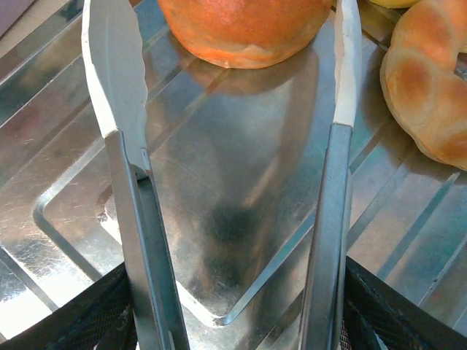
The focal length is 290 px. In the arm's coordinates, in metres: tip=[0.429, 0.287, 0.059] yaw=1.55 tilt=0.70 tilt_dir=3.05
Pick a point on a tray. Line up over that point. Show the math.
Tray: at (220, 183)
Where the gripper would land: (232, 259)
Offset right in the picture ≈ -0.007 m
Offset up in the picture ≈ 0.038 m
Picture right, in the arm's axes = (cos(yaw), sin(yaw)) = (cos(1.55), sin(1.55)) = (0.021, 1.000)
Picture up, in the arm's axes = (-sin(yaw), cos(yaw)) = (-1.000, 0.021)
Move = offset right × picture right + offset up × picture up = -0.007 × (0.021, 1.000) + 0.038 × (-1.000, 0.021) = (-0.038, -0.006) m
Target = tip + move = (0.429, 0.287) + (-0.038, -0.006) = (0.391, 0.281) m
Length of the move = √((-0.038)² + (-0.006)²) = 0.038 m
Already lined up (within 0.02 m)? 0.038 ≥ 0.02, so no
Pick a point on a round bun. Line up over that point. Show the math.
Round bun: at (244, 30)
Where the gripper would land: (232, 259)
Offset right in the picture ≈ 0.004 m
Offset up in the picture ≈ 0.102 m
Picture right, in the arm's axes = (cos(yaw), sin(yaw)) = (cos(1.55), sin(1.55)) = (0.021, 1.000)
Picture up, in the arm's axes = (-sin(yaw), cos(yaw)) = (-1.000, 0.021)
Move = offset right × picture right + offset up × picture up = 0.004 × (0.021, 1.000) + 0.102 × (-1.000, 0.021) = (-0.102, 0.006) m
Target = tip + move = (0.429, 0.287) + (-0.102, 0.006) = (0.327, 0.293) m
Length of the move = √((-0.102)² + 0.006²) = 0.102 m
Already lined up (within 0.02 m)? 0.102 ≥ 0.02, so no
